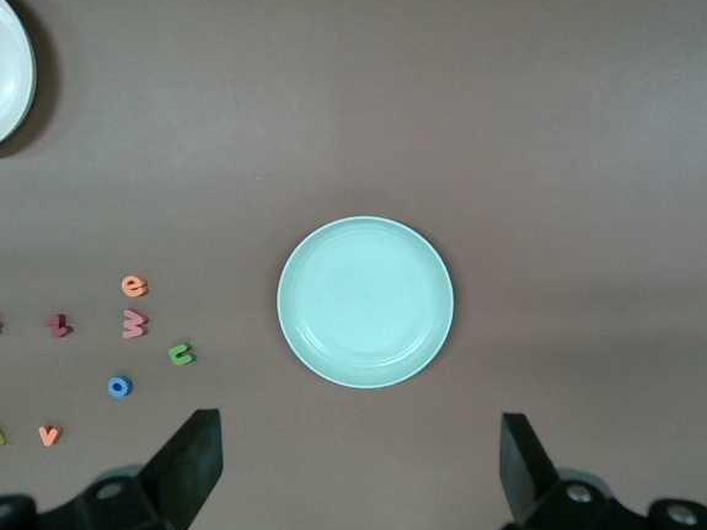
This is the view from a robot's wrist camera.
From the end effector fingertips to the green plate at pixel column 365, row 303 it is thirty-nine centimetres.
